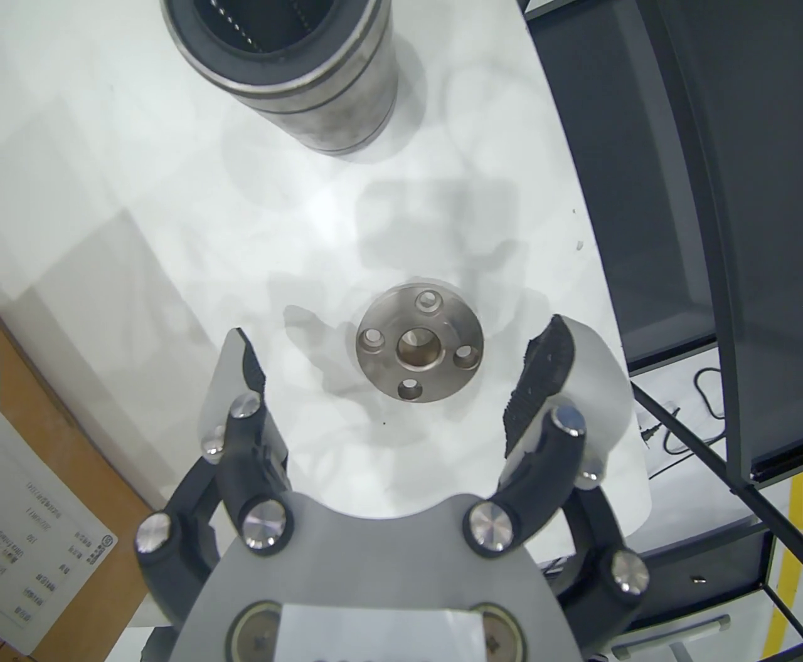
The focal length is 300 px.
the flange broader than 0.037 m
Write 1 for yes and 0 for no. 1
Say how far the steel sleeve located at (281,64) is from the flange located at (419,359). 0.112 m.
